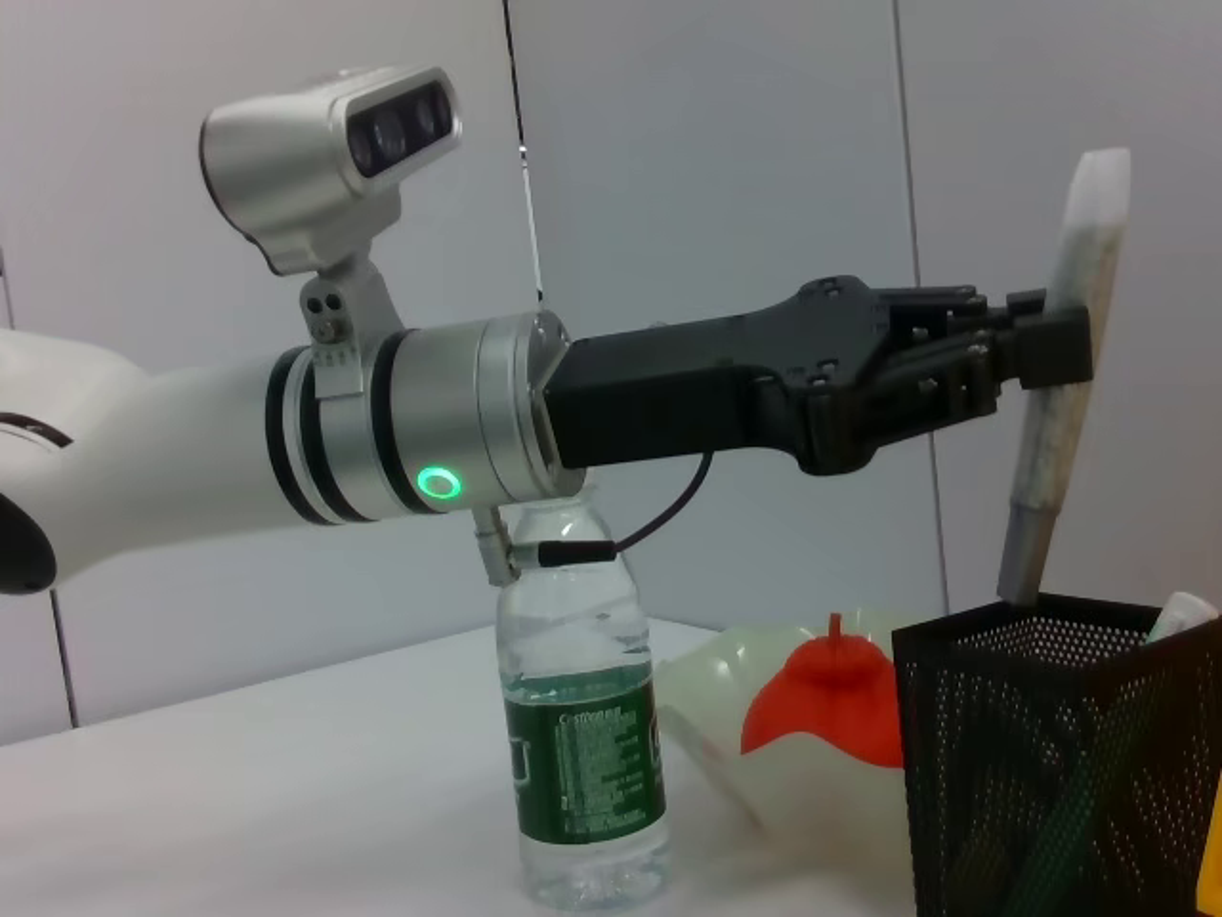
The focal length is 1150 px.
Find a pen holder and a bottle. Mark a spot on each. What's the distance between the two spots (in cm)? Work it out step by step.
Pen holder: at (1062, 740), depth ≈ 32.3 cm
Bottle: at (575, 658), depth ≈ 43.0 cm
Gap across the image ≈ 13.9 cm
Depth gap = 43.0 − 32.3 = 10.7 cm
Distance = √(gap across the image² + depth gap²) = √(13.9² + 10.7²) = 17.5 cm
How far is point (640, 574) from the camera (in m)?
0.93
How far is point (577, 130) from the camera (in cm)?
88.5
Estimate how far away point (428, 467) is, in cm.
36.5
